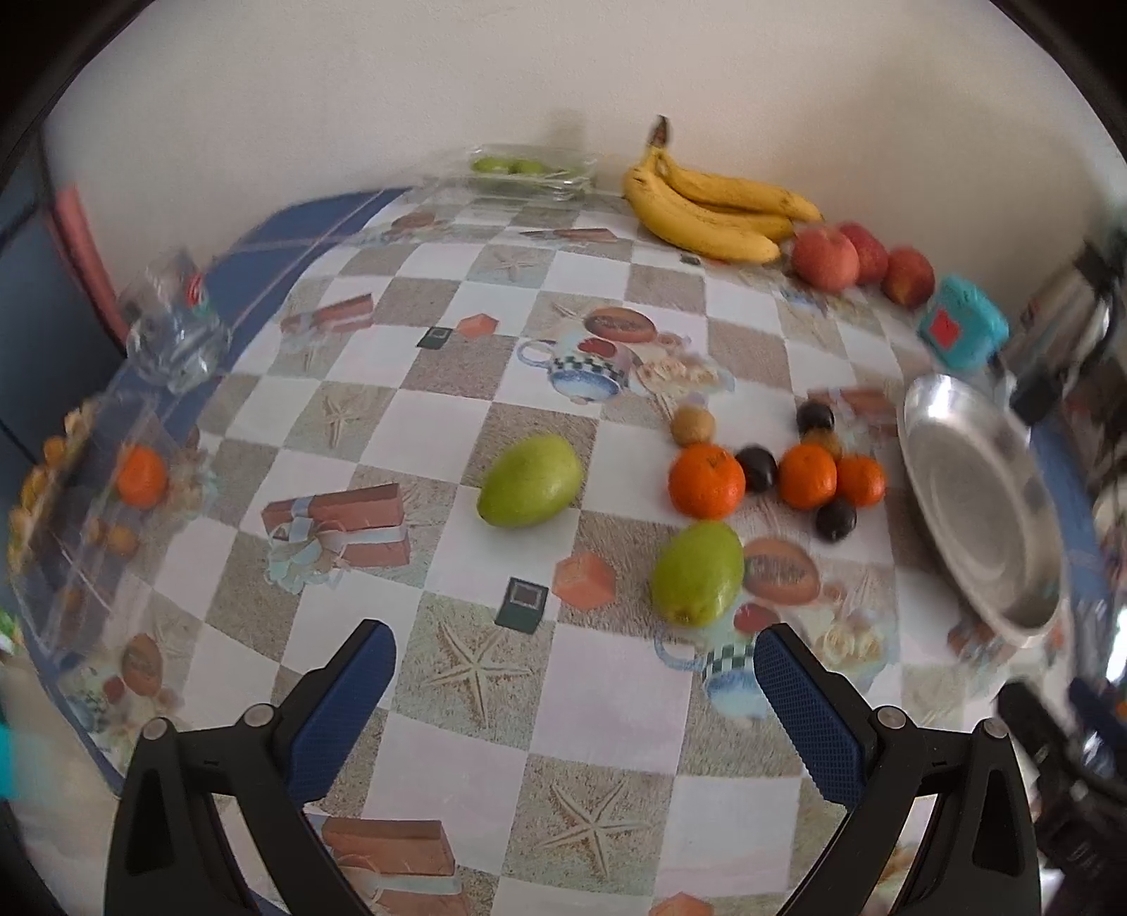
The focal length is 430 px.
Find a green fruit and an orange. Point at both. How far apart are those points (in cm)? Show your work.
Green fruit: pixel (534, 478), depth ≈ 19.4 cm
Orange: pixel (706, 475), depth ≈ 20.2 cm
Gap in the image plane ≈ 8.2 cm
Depth gap = 20.2 - 19.4 = 0.8 cm
Total distance = √(gap in the image plane² + depth gap²) = √(8.2² + 0.8²) = 8.2 cm
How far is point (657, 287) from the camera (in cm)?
32.5
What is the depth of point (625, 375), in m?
0.274
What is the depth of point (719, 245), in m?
0.345
